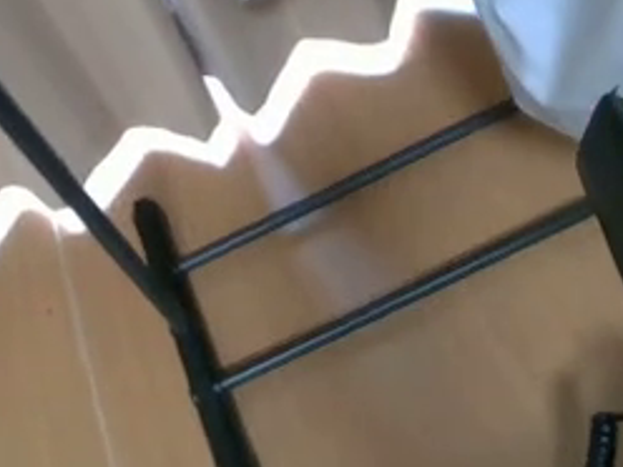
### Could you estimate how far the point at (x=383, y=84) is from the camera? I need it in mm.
Estimated at 1049 mm.

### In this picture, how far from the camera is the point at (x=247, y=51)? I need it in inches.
I'd estimate 38.5 in.

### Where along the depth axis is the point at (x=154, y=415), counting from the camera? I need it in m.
0.902 m from the camera.

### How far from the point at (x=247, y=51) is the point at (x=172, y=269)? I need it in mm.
Around 278 mm, point to point.

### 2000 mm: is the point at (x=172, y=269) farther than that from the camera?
No.

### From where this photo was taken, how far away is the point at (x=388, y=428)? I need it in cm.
Its depth is about 84.2 cm.

